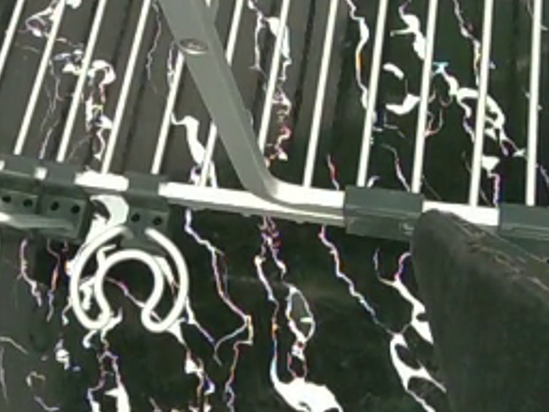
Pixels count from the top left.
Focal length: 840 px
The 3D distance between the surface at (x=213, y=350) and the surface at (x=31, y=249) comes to 10.9 cm.
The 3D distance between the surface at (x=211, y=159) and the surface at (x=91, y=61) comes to 9.4 cm.
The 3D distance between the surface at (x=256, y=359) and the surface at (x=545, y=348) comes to 29.9 cm.
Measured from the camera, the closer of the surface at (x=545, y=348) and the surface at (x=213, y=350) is the surface at (x=545, y=348).
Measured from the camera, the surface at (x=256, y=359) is 39.6 cm away.
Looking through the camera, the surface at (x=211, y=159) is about 43.1 cm away.
